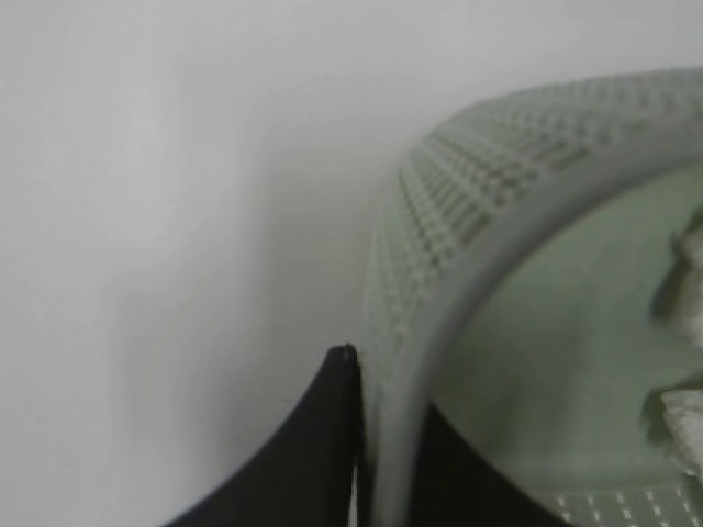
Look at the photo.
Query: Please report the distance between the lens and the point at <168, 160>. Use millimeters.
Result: 181 millimetres
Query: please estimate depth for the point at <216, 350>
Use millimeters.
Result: 201 millimetres
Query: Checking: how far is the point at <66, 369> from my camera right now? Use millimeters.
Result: 189 millimetres
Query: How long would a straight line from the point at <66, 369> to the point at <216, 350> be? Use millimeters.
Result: 50 millimetres
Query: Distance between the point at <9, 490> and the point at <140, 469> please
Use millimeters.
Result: 44 millimetres
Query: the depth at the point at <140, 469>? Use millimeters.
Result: 204 millimetres
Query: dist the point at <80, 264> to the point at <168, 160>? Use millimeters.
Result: 45 millimetres
